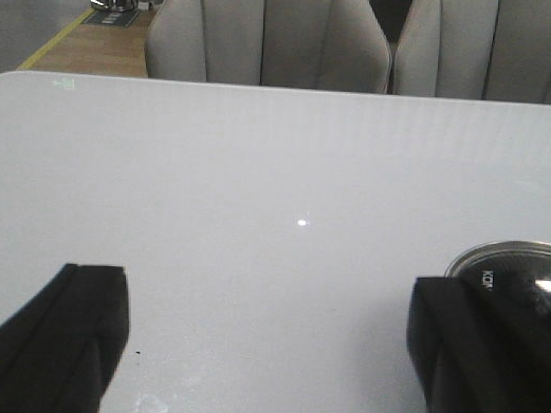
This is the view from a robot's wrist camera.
In terms of distance to the camera, which is greater: point (224, 307) or point (374, 58)? Use a full sentence.
Of point (224, 307) and point (374, 58), the one with the larger depth is point (374, 58).
Which one's further back, point (144, 278) or point (252, 187)? Use a full sentence.
Of point (144, 278) and point (252, 187), the one farther from the camera is point (252, 187).
what's the real distance point (487, 193) to point (224, 307)
I need it in inches. Use a full sentence.
The Euclidean distance from point (487, 193) to point (224, 307) measures 14.5 in.
In this picture, how far from the camera is point (487, 193) in inches? Use a full sentence.
Point (487, 193) appears at a camera distance of 24.9 in.
Which is farther away in this picture, point (79, 280) or point (469, 260)? Use a full sentence.
Of point (79, 280) and point (469, 260), the more distant from the viewpoint is point (469, 260).
